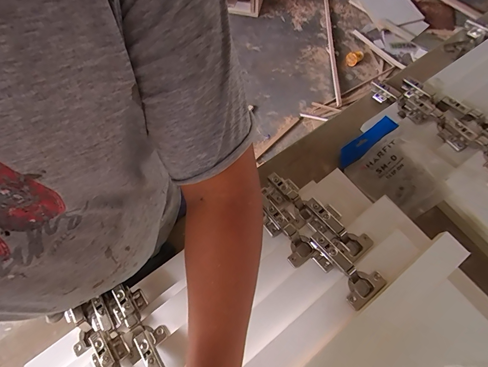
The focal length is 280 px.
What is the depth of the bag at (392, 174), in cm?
53.1
